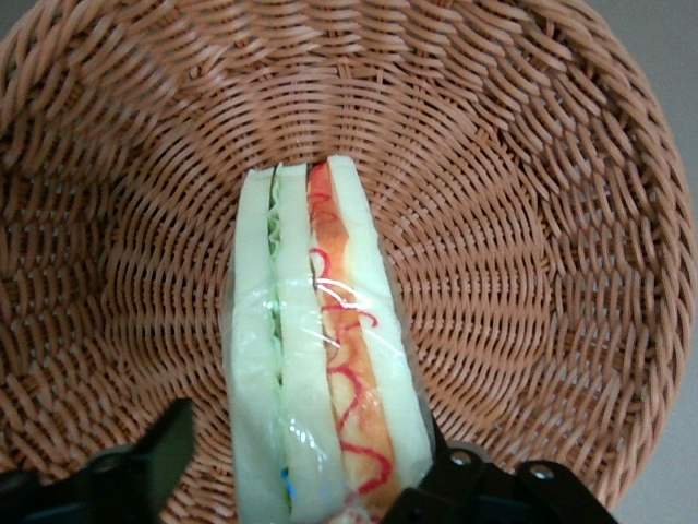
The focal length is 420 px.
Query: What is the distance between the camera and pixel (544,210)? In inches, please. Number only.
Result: 8.0
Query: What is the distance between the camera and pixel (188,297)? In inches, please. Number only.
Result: 7.9
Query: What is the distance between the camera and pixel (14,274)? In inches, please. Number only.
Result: 6.5
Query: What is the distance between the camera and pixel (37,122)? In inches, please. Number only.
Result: 6.2
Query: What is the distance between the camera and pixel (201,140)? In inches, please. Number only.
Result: 7.6
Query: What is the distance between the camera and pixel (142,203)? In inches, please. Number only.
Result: 7.7
